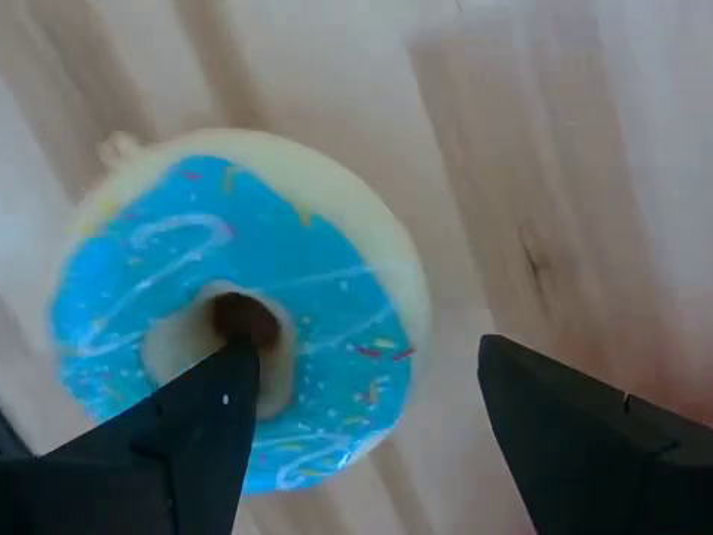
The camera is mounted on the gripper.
Depth of the spot at (94,494) from the viewer? -> 4.3 cm
What is the direct line distance between the blue-iced donut at (236,320) and the spot at (262,390)? -> 1.5 cm
camera to the spot at (72,211) distance pls -> 11.1 cm
